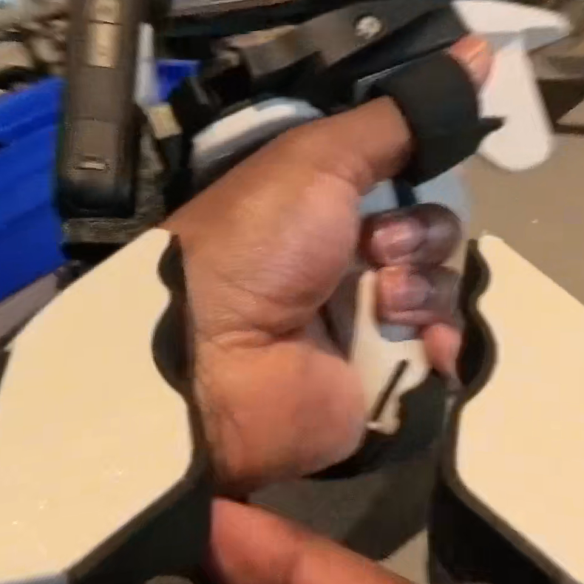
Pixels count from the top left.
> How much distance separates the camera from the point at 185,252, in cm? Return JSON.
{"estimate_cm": 14.4}
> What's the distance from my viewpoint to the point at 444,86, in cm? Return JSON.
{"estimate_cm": 16.1}
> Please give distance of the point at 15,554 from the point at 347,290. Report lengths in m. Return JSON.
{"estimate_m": 0.131}
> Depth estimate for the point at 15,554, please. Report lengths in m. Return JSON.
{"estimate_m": 0.065}
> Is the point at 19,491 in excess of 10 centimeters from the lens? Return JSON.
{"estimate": false}
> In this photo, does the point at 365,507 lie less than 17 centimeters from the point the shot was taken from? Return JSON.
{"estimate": false}
